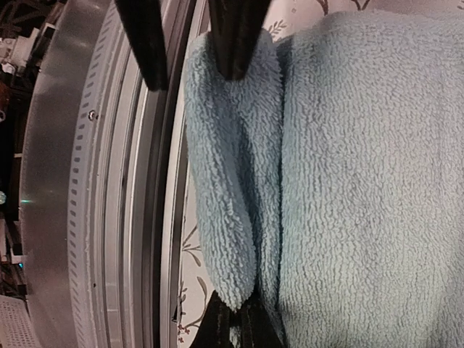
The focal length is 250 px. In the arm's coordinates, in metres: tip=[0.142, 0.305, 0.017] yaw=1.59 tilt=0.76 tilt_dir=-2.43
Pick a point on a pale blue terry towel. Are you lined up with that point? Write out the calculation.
Pale blue terry towel: at (366, 271)
Going straight down, the gripper lands at: (248, 290)
Gap right in the image ≈ 0.050 m
Gap up in the image ≈ 0.017 m
Image right, in the arm's axes = (cos(yaw), sin(yaw)) = (cos(1.59), sin(1.59)) = (-0.019, 1.000)
Image up, in the arm's axes = (-sin(yaw), cos(yaw)) = (-1.000, -0.019)
Move = gap right · image right + gap up · image up = 0.050 · (-0.019, 1.000) + 0.017 · (-1.000, -0.019) = (-0.018, 0.050) m
Goal = tip + move = (0.142, 0.305) + (-0.018, 0.050) = (0.124, 0.355) m
Distance to move = √((-0.018)² + 0.050²) = 0.053 m
Lined up (within 0.02 m)? 0.053 ≥ 0.02, so no
